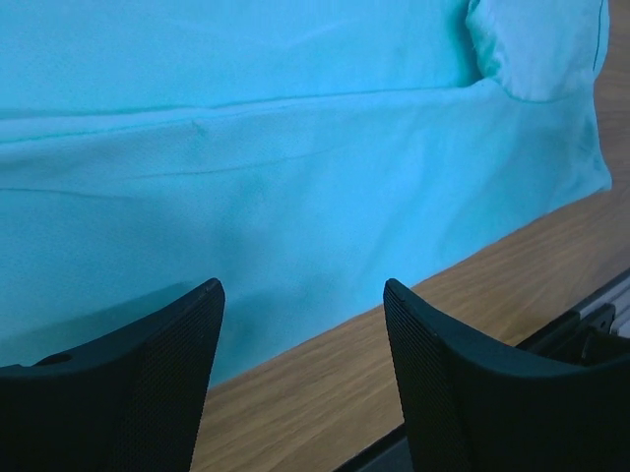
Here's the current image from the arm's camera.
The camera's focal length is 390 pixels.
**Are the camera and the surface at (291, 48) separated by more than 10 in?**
no

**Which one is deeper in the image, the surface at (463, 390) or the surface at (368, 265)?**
the surface at (368, 265)

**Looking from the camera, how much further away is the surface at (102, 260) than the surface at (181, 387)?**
1.3 in

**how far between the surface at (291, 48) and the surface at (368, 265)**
4.7 in

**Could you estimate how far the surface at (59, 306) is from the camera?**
5.1 in

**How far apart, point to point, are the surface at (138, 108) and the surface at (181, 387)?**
3.9 in

